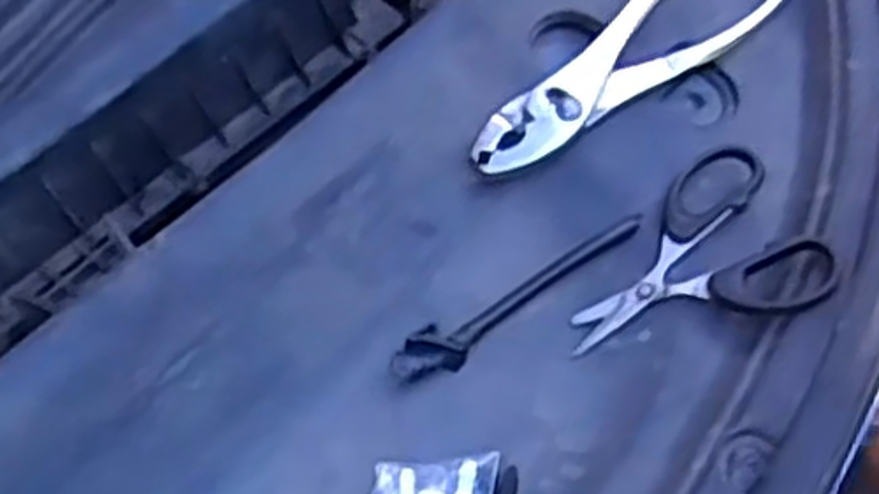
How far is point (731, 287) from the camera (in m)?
0.455
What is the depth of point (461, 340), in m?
0.452
